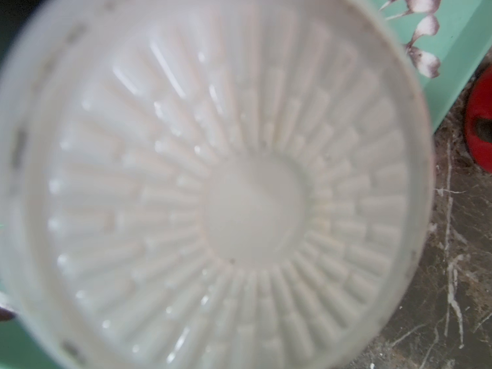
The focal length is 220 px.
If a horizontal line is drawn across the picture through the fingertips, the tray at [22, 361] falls below it.
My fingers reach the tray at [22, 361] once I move 10.8 cm to the left, 2.5 cm down and 0.4 cm back.
